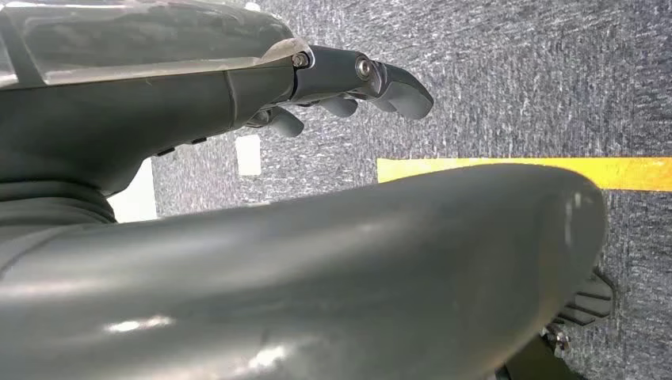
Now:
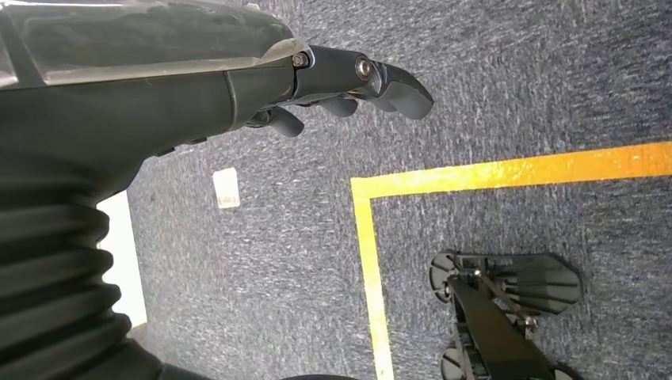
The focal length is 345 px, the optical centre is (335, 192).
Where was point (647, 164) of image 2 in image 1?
out of view
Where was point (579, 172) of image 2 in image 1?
[632, 179]
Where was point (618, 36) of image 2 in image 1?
out of view
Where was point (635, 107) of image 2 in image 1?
out of view
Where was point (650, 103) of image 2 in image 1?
out of view
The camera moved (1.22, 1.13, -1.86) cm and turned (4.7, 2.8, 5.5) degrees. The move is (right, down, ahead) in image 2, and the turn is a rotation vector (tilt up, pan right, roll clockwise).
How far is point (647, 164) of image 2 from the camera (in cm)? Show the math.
In image 1: out of view, so can't triangulate
Depth by eye ≈ 35.6 cm
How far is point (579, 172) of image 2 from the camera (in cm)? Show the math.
In image 1: (632, 179)
Lens distortion: small
Corrected for the turn = (632, 179) rotated by (-4.7, -2.8, -5.5) degrees = (602, 181)
Parallax in x = 602 - 579 = 23 px
Pixels from centre = 602 - 335 = 267 px
Depth = (focal length * move right - pixels from centre * move ahead) / parallax = (345 * 1.22 - 267 * (-1.86)) / 23 = (420.9 - (-496.62)) / 23 = 917.52 / 23 = 39.9 cm
